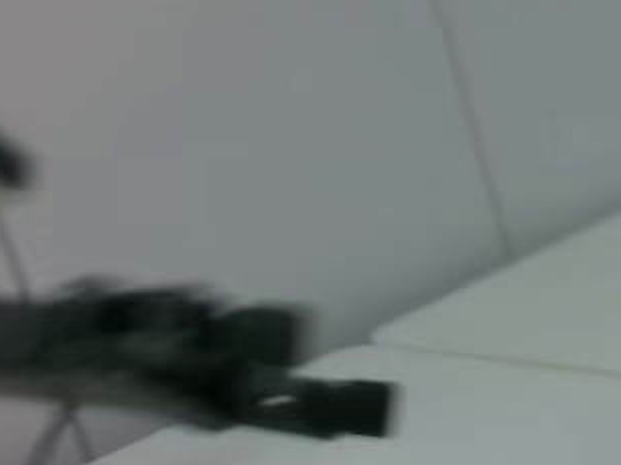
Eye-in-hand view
[INFO] the surface at (500, 427) z-depth: 0.68 m.
[INFO] the surface at (526, 258) camera depth: 1.06 m.
[INFO] the surface at (453, 76) distance from viewpoint: 1.06 m.
[INFO] viewer distance to the surface at (185, 463): 0.80 m.
